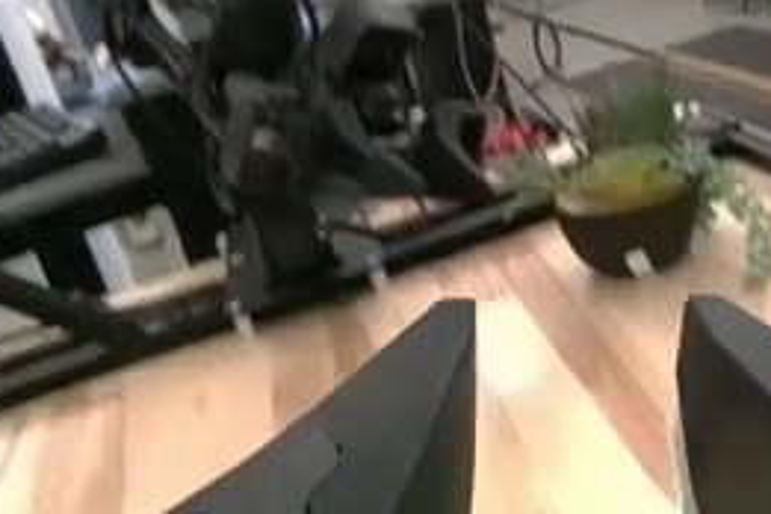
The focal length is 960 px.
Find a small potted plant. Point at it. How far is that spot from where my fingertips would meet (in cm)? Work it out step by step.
Where the fingertips would meet: pixel (581, 338), depth: about 10.9 cm
Small potted plant: pixel (642, 187), depth: about 61.4 cm
Forward = object depth - fingertip depth = 61.4 - 10.9 = 50.5 cm
Right of the fingertips: about 8.8 cm
Down from the fingertips: about -1.0 cm
Total distance = sqrt(forward^2 + right^2 + down^2) = sqrt(50.5^2 + 8.8^2 + (-1.0)^2) = 51.3 cm
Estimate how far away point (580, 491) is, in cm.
45.1
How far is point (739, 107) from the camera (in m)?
3.614
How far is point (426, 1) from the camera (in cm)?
61.5
